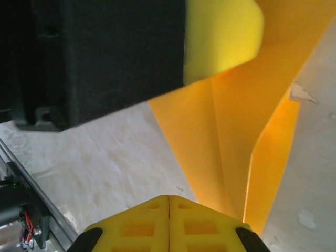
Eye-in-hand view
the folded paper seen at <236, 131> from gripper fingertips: 49 millimetres.
